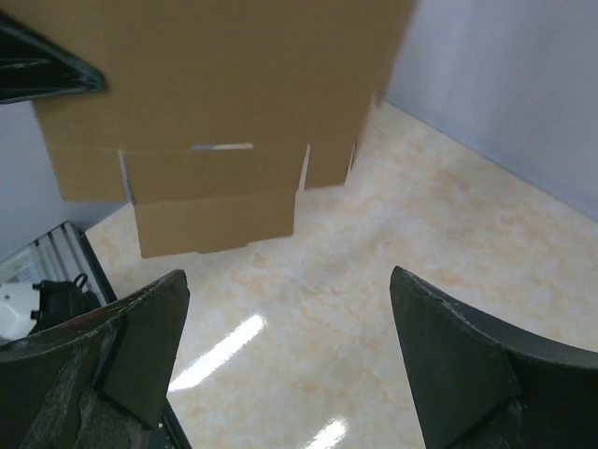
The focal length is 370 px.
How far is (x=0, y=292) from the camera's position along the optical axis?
0.47 meters

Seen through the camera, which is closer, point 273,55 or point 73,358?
point 73,358

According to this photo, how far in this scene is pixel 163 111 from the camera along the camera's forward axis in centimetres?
30.3

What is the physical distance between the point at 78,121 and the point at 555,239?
26.53 inches

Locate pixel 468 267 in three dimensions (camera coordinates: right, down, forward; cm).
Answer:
(27.5, 6.4, 59.0)

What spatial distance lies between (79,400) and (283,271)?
570 millimetres

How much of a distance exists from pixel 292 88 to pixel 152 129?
4.93 inches

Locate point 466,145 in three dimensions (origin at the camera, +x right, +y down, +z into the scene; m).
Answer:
(0.337, -0.165, 0.730)

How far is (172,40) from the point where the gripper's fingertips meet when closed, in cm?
21.2

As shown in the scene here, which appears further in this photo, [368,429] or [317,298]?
[317,298]

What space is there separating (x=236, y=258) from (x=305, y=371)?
238mm

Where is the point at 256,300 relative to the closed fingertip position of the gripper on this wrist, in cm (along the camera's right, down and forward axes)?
(-6.8, 10.3, 47.0)

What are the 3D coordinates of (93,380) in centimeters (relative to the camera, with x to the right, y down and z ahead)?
(-4.5, 3.3, 7.9)

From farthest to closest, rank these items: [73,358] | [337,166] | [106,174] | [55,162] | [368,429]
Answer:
[368,429] > [337,166] > [106,174] > [55,162] > [73,358]

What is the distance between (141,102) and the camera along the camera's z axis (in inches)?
11.51

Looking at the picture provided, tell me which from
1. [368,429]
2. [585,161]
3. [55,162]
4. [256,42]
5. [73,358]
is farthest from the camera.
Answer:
[585,161]

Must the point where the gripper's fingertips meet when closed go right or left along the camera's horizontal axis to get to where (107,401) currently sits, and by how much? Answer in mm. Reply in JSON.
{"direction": "left", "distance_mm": 41}

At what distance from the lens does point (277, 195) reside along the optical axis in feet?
1.35

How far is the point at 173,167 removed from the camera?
0.34 metres

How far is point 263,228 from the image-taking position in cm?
43.4

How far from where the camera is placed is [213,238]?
41.6 cm

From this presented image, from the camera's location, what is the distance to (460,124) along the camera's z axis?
72.9cm

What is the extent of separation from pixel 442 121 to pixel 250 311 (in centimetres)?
54.4

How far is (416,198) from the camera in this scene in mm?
680

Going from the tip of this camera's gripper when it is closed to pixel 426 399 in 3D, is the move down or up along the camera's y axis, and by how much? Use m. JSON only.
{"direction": "down", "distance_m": 0.032}

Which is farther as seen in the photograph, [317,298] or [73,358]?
[317,298]

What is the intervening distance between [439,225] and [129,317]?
618mm
